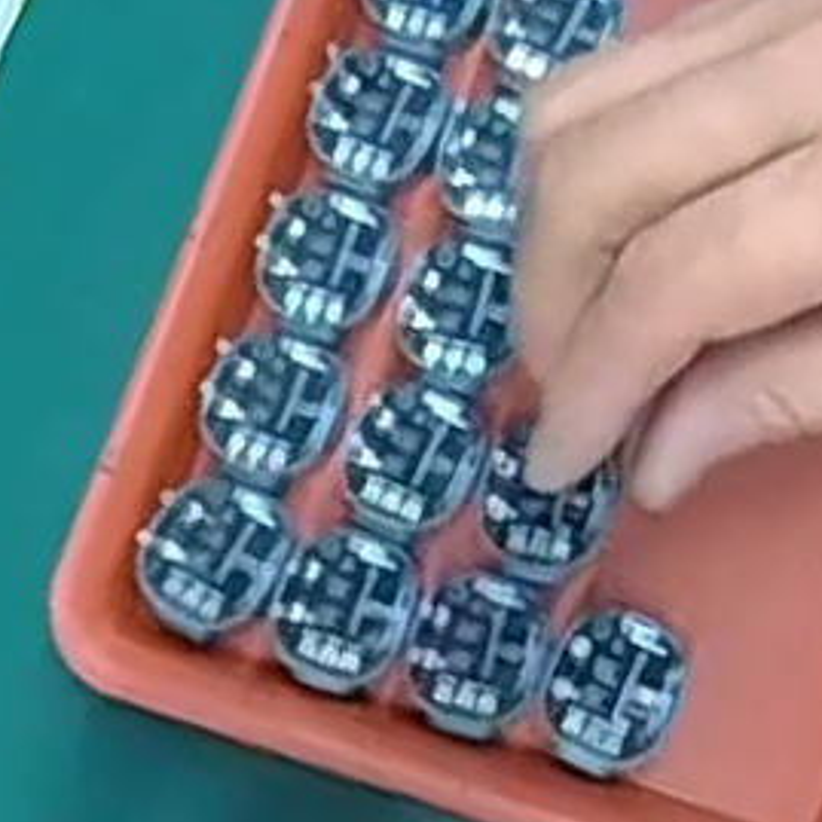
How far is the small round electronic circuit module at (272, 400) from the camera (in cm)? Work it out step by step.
Opposite edges: (272, 331), (272, 489)
True size: about 3.0 cm
Size in the image = 489 - 331 = 158 px
Focal length: about 2000 px
Depth = focal length * true size / size in the image = 2000 * 3.0 / 158 = 38.0 cm
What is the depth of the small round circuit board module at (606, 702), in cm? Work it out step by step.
Opposite edges: (613, 605), (613, 777)
True size: about 3.2 cm
Size in the image = 777 - 605 = 172 px
Depth = focal length * true size / size in the image = 2000 * 3.2 / 172 = 37.2 cm
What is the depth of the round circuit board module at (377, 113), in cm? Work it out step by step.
Opposite edges: (375, 47), (375, 196)
True size: about 2.9 cm
Size in the image = 196 - 47 = 149 px
Depth = focal length * true size / size in the image = 2000 * 2.9 / 149 = 38.9 cm
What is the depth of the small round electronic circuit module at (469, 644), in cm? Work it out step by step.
Opposite edges: (506, 576), (447, 734)
True size: about 3.1 cm
Size in the image = sqrt((506 - 447)^2 + (734 - 576)^2) = 169 px
Depth = focal length * true size / size in the image = 2000 * 3.1 / 169 = 36.7 cm
